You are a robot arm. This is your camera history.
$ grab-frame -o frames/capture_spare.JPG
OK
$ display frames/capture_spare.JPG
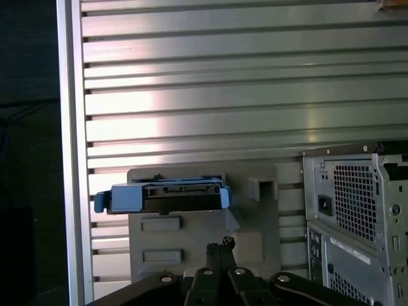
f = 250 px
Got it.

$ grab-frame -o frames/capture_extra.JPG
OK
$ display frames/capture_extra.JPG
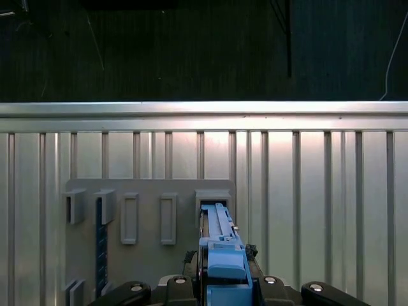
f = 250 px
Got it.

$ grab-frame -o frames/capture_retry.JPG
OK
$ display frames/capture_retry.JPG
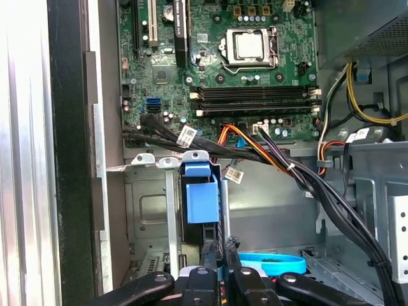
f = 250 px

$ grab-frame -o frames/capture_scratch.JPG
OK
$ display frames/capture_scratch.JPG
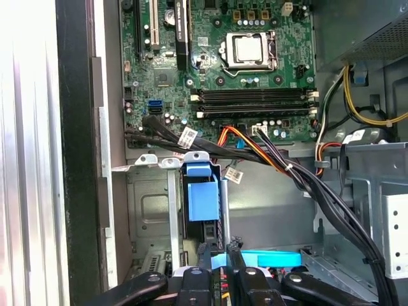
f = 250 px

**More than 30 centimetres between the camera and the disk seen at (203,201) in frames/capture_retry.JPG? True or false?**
False

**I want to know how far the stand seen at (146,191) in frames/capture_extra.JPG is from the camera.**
30.1 centimetres

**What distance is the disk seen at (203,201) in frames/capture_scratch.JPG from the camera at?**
17.4 centimetres

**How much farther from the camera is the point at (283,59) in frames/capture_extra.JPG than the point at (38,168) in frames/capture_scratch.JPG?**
80.8 centimetres

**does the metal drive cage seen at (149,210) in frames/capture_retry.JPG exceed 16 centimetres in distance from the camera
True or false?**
True

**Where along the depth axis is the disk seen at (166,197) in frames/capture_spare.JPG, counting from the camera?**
21.8 centimetres

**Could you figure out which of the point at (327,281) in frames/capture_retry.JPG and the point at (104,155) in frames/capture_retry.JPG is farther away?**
The point at (327,281) in frames/capture_retry.JPG

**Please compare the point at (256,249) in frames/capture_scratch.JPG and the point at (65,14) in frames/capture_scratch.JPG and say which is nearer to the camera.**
The point at (65,14) in frames/capture_scratch.JPG

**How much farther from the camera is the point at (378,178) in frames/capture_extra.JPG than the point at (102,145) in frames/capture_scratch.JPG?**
15.5 centimetres

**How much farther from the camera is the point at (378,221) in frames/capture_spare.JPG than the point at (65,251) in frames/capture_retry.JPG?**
7.1 centimetres

